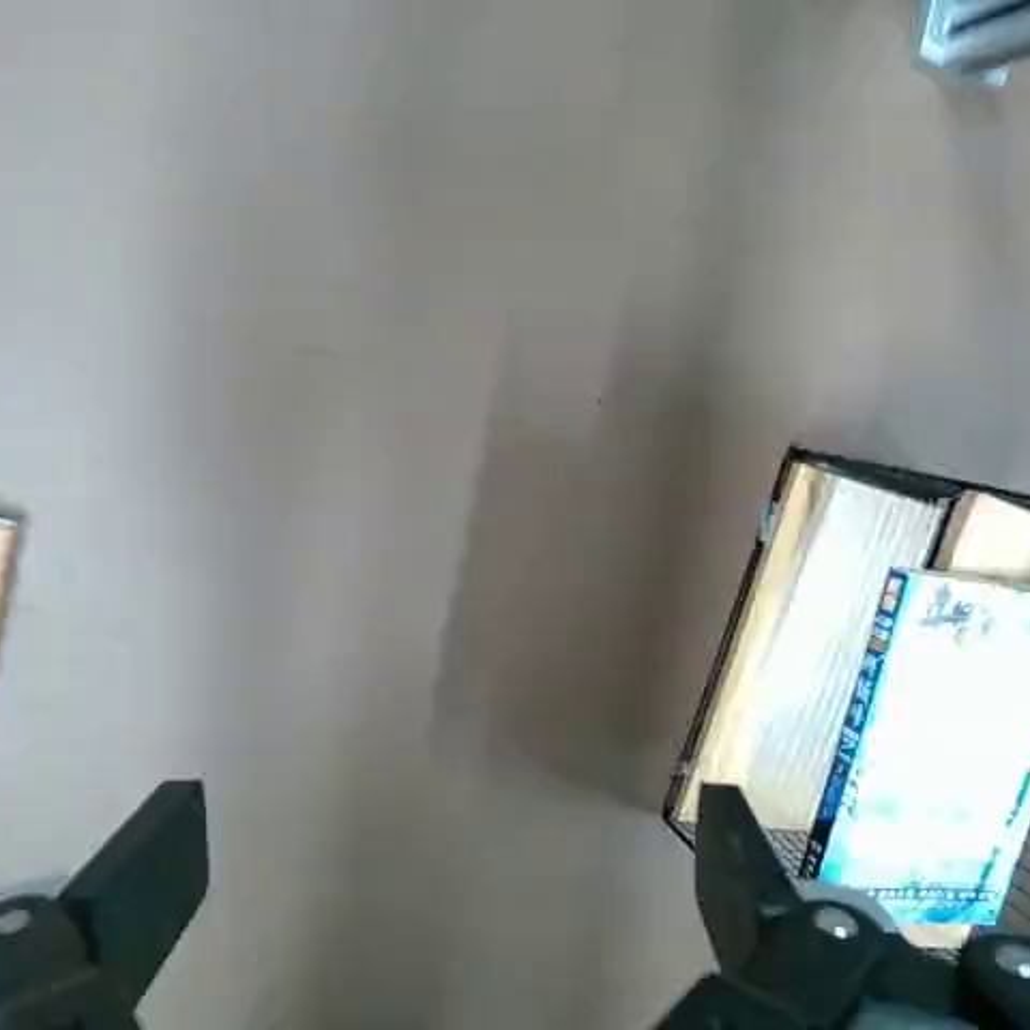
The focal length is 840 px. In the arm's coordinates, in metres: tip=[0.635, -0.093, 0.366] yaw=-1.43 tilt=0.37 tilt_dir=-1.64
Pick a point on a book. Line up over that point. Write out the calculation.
Book: pixel (973, 664)
Spot straight below the gripper: (279, 496)
Error right in the picture ≈ 0.382 m
Error up in the picture ≈ -0.100 m
Picture right, in the arm's axes = (cos(yaw), sin(yaw)) = (cos(-1.43), sin(-1.43)) = (0.140, -0.990)
Picture up, in the arm's axes = (-sin(yaw), cos(yaw)) = (0.990, 0.140)
Move = error right * picture right + error up * picture up = 0.382 * (0.140, -0.990) + (-0.100) * (0.990, 0.140) = (-0.046, -0.392) m
Goal = tip + move = (0.635, -0.093) + (-0.046, -0.392) = (0.589, -0.485) m
Length of the move = sqrt((-0.046)^2 + (-0.392)^2) = 0.395 m
Lined up already (within 0.02 m)? 0.395 >= 0.02, so no
